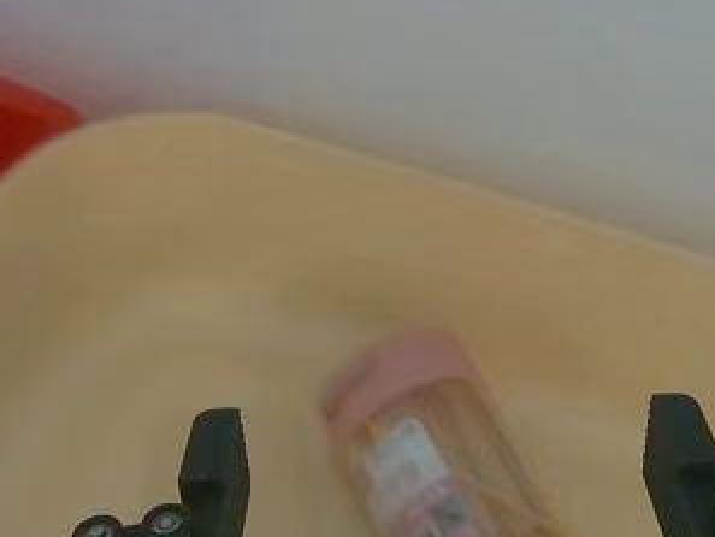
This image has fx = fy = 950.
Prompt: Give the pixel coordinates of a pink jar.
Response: <448, 509>

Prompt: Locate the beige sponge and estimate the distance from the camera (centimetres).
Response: I don't see the beige sponge anywhere in the frame.

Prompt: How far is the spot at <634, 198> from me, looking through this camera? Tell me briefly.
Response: About 30.1 cm.

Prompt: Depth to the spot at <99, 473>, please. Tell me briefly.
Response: 28.8 cm from the camera.

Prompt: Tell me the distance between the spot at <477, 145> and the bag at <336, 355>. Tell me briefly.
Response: This photo doesn't show any bag.

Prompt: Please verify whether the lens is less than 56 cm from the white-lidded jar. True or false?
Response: I can't find the white-lidded jar in this picture.

